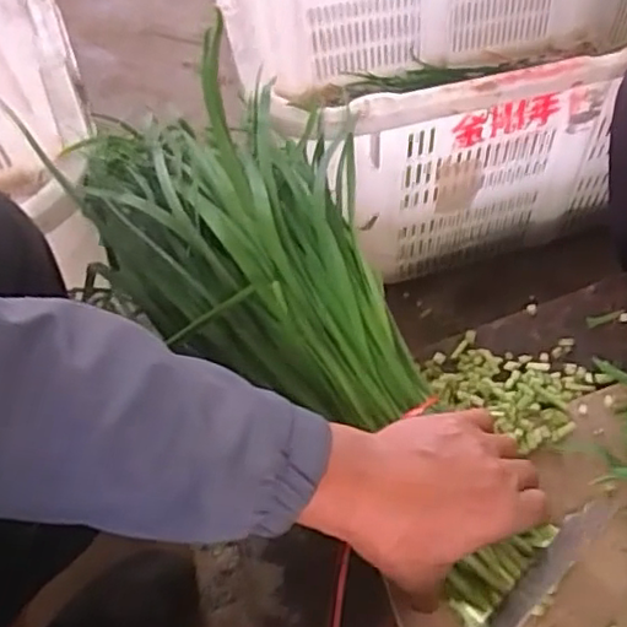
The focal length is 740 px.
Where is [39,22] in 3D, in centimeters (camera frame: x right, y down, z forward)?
(-24.3, -26.4, 69.2)

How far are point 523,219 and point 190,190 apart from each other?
0.472 meters

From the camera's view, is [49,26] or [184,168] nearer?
[184,168]

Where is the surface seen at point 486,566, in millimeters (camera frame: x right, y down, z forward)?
(106, 152, 453)

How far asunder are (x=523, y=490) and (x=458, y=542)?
0.061 meters

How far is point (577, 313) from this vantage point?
61.5cm

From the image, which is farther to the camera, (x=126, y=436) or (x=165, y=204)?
(x=165, y=204)

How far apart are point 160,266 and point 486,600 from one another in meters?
0.316

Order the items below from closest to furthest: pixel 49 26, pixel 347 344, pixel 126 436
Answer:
pixel 126 436 → pixel 347 344 → pixel 49 26

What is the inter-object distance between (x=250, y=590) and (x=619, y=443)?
11.06 inches

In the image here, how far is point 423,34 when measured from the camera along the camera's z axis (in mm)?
1118

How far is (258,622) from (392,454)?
170 millimetres

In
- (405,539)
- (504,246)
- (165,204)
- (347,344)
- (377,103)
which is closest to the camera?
(405,539)

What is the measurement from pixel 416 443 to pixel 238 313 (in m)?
0.155

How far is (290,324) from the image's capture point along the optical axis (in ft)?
1.636

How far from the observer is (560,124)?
72.7cm

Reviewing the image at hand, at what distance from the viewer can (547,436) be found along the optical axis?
0.546m

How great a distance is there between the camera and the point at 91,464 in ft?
1.210

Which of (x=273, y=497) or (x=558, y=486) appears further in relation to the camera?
(x=558, y=486)

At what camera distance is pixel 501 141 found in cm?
72.7

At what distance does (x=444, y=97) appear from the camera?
622mm

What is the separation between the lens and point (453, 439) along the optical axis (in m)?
0.449

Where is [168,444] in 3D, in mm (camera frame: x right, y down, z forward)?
(-66, 60, 373)
